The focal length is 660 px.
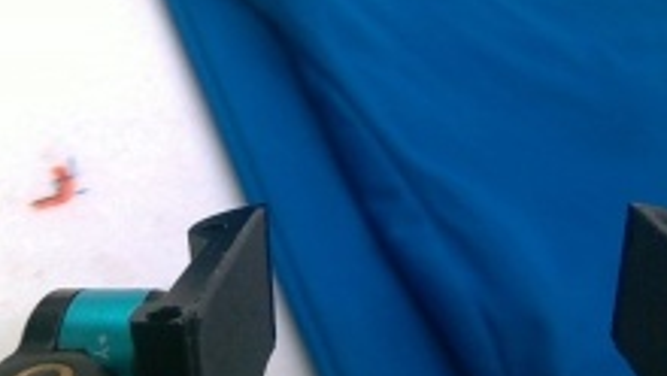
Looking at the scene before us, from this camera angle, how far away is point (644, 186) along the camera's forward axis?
189 millimetres

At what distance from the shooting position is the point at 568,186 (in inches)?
7.05

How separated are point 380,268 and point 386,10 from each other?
8.9 cm

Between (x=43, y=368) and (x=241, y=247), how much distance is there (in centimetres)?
2.9

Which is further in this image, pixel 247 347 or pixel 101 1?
pixel 101 1

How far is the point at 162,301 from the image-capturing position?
0.254 ft

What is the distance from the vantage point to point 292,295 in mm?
138

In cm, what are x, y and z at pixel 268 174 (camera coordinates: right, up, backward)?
(-1.5, 0.3, -15.5)

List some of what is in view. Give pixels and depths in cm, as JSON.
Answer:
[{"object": "cloth", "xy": [595, 159], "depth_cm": 18.9}]

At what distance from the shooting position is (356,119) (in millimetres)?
168

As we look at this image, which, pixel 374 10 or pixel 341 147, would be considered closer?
pixel 341 147

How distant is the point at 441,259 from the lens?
14.8cm

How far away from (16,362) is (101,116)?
3.59 inches

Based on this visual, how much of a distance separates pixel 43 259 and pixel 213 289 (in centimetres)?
6.5

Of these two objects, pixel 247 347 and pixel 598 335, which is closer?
pixel 247 347

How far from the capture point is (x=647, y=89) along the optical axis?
0.721 feet

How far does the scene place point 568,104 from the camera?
201mm

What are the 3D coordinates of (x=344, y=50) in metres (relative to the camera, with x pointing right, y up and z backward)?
(0.003, 0.037, -0.183)
